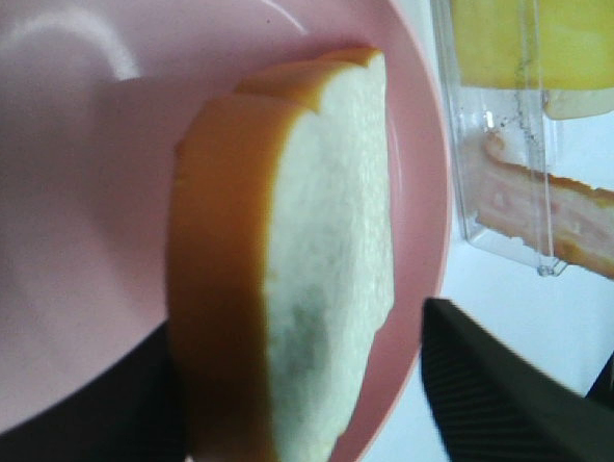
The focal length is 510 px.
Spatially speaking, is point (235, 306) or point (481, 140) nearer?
point (235, 306)

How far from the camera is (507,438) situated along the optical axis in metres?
0.077

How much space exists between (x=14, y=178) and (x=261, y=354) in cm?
9.1

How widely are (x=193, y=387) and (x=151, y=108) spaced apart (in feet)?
0.318

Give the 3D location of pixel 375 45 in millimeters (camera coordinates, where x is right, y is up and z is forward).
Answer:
(25, 68, 185)

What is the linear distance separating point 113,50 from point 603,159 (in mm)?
325

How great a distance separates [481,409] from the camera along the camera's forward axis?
0.088 m

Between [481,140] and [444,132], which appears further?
[481,140]

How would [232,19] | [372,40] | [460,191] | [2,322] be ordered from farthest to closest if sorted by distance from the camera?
[460,191], [372,40], [232,19], [2,322]

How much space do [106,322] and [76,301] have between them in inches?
0.46

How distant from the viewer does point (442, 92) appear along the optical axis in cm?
26.0

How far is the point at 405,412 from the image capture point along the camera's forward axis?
28.8cm

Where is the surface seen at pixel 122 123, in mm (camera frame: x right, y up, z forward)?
(-54, 31, 148)

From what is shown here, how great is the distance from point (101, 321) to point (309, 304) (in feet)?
0.281

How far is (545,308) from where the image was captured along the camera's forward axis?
0.400m

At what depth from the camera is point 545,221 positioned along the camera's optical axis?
0.808 feet

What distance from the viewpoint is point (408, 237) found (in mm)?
231

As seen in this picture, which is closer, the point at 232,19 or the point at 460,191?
the point at 232,19

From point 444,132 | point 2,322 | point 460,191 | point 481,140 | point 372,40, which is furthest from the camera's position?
point 460,191

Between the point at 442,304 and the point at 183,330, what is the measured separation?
0.194ft

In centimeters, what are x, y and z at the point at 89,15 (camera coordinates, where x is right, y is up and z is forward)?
(-5.7, 5.7, 13.5)

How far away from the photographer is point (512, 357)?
9.2cm

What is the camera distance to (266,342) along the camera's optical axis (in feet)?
0.266
